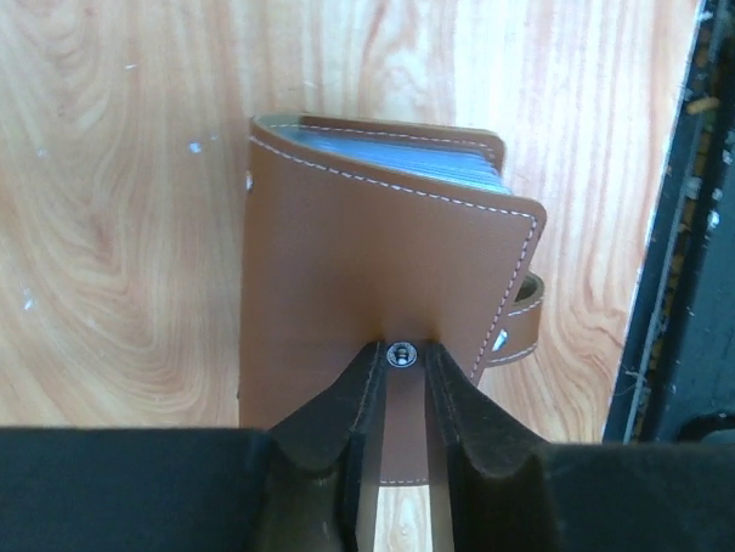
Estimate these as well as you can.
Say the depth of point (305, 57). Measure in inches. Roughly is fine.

5 inches

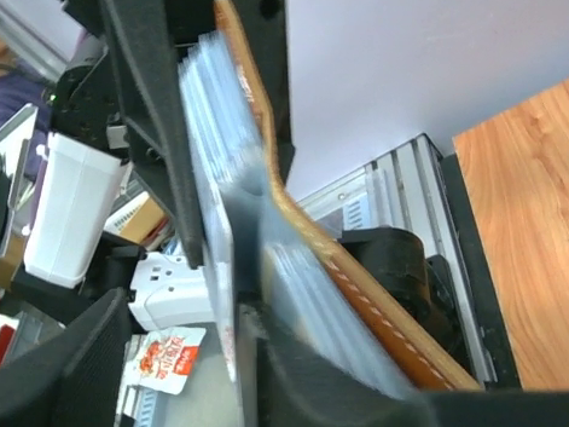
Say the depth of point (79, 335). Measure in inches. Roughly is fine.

4 inches

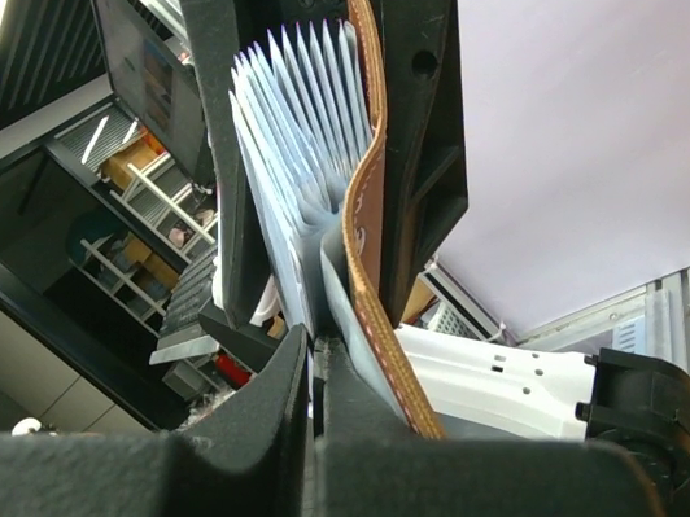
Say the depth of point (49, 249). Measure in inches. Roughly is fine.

170 inches

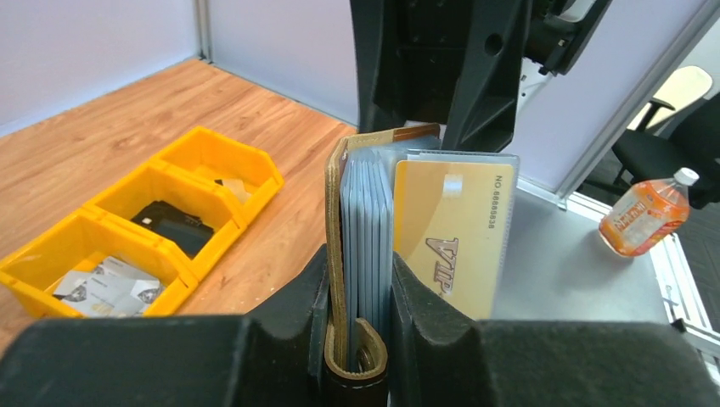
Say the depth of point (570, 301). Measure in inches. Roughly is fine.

26 inches

